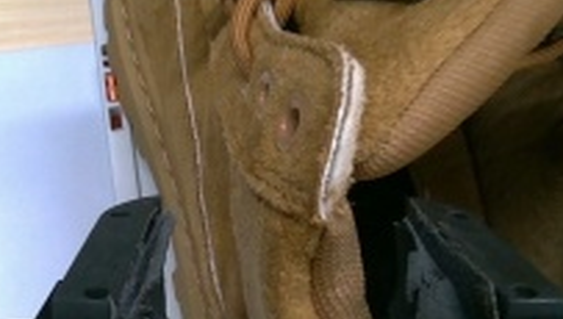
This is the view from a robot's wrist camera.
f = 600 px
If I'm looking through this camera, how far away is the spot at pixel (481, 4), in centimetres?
About 9.7 cm

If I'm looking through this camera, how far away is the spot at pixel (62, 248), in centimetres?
About 37.7 cm

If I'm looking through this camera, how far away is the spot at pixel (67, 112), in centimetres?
About 40.2 cm

